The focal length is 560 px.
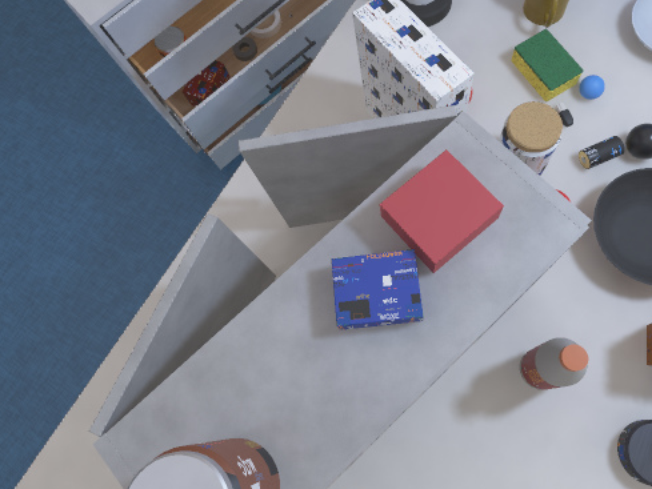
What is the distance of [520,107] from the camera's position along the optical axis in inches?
31.24

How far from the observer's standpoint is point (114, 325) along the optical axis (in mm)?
1789

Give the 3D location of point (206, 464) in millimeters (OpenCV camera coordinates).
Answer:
(-86, 158, 415)

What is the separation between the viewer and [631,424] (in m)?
0.763

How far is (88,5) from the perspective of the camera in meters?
1.308

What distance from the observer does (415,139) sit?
0.674 m

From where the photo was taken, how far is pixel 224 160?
1848mm

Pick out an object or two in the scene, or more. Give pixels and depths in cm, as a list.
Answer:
- battery (602,152): 85.7 cm

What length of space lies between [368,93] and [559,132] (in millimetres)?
301

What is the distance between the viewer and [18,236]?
75.86 inches

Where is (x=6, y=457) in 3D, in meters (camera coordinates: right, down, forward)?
(-0.935, 0.625, 1.720)

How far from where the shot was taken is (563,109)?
2.978 feet

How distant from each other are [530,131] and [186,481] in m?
0.631
